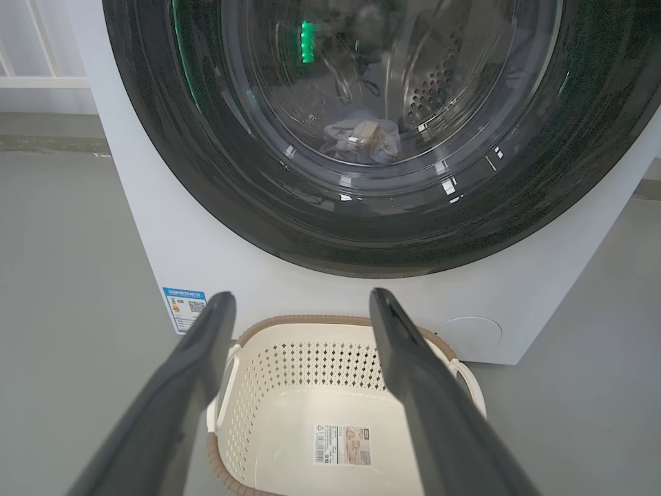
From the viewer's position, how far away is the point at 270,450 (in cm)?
43.6

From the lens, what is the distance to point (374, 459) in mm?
434

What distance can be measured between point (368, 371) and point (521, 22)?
17.55 inches

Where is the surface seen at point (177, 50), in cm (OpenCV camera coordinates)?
(-13.4, -17.2, 27.7)

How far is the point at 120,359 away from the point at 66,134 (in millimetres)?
819

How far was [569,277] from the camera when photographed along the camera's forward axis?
0.421m

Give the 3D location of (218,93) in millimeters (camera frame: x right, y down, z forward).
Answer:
(-108, -148, 311)

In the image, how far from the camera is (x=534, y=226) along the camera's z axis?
336 mm

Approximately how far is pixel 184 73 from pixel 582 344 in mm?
739

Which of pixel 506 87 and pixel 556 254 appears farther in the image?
pixel 556 254

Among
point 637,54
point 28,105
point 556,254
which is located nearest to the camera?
point 637,54

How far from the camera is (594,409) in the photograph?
512 millimetres

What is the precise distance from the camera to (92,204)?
0.834 metres

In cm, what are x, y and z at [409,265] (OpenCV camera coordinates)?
(8.6, 2.0, 37.6)

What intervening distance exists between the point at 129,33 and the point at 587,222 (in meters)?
0.479

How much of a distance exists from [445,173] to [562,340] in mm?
461

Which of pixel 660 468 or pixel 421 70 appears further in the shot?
pixel 660 468

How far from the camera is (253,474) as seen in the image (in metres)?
0.410

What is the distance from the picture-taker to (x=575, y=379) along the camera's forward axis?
0.553 metres

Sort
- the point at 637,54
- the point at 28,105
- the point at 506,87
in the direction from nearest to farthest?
the point at 637,54 < the point at 506,87 < the point at 28,105

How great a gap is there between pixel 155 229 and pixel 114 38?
22.5cm

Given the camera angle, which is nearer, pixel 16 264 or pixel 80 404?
pixel 80 404

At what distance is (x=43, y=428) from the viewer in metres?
0.431
